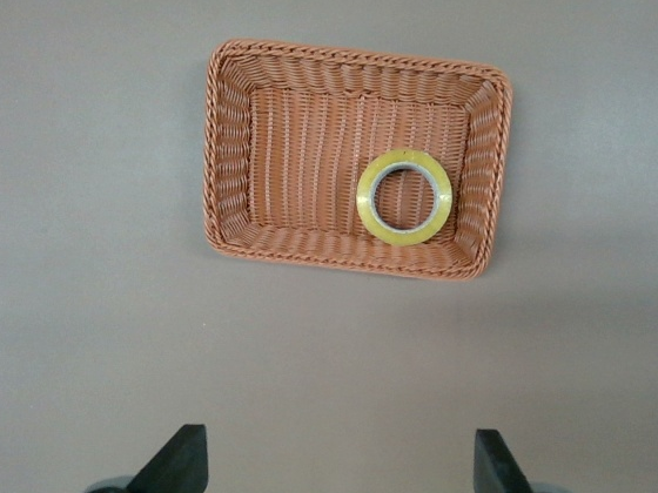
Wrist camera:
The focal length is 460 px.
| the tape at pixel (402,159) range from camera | 535 millimeters |
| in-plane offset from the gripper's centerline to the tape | Right: 47 millimeters / up: 174 millimeters |
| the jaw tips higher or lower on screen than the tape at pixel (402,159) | Lower |
